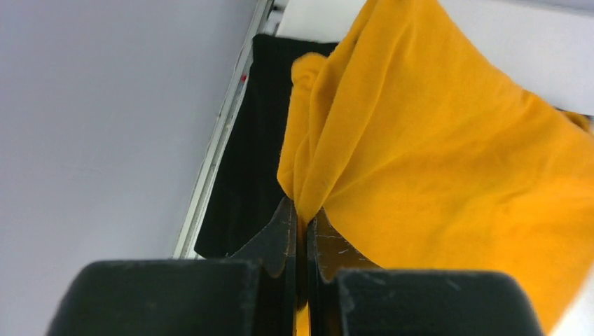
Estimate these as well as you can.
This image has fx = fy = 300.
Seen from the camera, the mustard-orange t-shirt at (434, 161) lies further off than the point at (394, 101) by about 25 mm.
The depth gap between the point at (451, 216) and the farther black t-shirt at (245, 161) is 96 mm.
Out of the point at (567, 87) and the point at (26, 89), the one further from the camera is the point at (567, 87).
